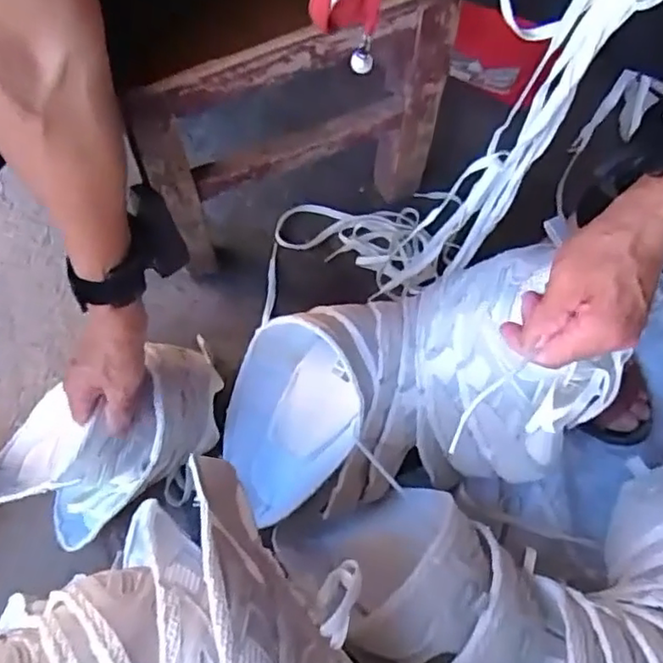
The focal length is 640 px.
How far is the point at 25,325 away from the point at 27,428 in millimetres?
130

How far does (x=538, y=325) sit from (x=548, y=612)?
29.9cm

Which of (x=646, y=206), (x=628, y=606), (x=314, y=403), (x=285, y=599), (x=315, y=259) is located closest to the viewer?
(x=646, y=206)

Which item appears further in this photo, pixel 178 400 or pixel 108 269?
pixel 178 400

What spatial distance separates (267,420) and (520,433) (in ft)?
0.86

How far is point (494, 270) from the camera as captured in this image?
20.77 inches

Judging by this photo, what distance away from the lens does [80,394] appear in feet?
1.79

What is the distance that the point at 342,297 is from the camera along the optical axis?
2.543 feet

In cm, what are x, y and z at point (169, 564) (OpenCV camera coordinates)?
(-11.1, 16.0, 43.8)

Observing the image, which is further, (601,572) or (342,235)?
(342,235)

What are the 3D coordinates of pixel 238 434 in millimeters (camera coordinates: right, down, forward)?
(-98, 108, 672)

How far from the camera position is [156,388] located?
60.2 centimetres

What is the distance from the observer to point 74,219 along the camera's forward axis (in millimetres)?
416

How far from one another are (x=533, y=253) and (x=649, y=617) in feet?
1.07

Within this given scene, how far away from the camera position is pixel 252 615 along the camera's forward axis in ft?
1.29

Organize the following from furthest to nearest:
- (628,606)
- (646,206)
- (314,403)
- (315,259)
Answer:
(315,259) > (314,403) > (628,606) > (646,206)

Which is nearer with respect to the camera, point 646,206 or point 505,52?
point 646,206

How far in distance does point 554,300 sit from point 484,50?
55.3 cm

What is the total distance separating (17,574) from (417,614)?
1.441 feet

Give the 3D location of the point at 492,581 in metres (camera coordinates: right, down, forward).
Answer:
(0.132, 0.205, 0.524)

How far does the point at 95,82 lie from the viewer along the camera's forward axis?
0.37 metres

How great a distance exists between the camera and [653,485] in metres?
0.63

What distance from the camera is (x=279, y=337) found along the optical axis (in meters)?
0.69
